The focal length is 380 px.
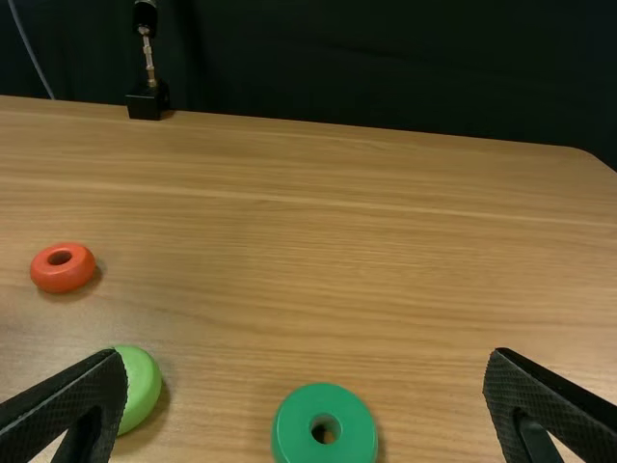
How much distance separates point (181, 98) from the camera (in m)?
0.686

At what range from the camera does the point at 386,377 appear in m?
0.252

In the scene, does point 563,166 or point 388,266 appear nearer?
point 388,266

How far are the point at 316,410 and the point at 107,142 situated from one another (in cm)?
44.2

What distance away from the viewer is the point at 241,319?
11.01 inches

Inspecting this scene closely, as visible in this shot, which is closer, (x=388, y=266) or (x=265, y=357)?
(x=265, y=357)

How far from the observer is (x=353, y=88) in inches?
25.56

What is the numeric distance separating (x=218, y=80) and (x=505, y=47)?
0.480m

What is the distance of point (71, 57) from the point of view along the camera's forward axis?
2.125 ft

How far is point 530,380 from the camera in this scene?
2.94 inches

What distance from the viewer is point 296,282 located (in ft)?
1.034

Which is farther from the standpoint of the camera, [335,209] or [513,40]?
[513,40]

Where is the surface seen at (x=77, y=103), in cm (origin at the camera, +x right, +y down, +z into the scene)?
(-35.4, -20.4, 58.3)

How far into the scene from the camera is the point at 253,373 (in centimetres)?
24.5

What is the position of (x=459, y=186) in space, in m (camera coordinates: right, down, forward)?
(0.200, -0.059, 0.474)

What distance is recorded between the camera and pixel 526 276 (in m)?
0.347

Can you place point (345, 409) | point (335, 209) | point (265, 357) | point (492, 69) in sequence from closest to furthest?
point (345, 409), point (265, 357), point (335, 209), point (492, 69)

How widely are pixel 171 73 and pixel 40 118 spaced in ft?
0.746

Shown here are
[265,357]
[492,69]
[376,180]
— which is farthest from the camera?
[492,69]

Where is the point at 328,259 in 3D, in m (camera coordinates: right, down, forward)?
(0.024, 0.024, 0.342)

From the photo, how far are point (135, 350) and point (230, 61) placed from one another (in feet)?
1.815

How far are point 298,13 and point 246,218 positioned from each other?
39.9 centimetres

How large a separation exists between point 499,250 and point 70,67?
74.1 centimetres
